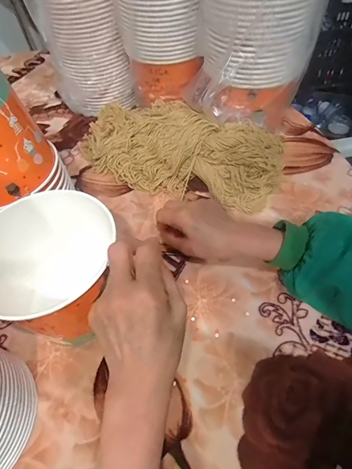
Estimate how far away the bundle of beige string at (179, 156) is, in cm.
55.8
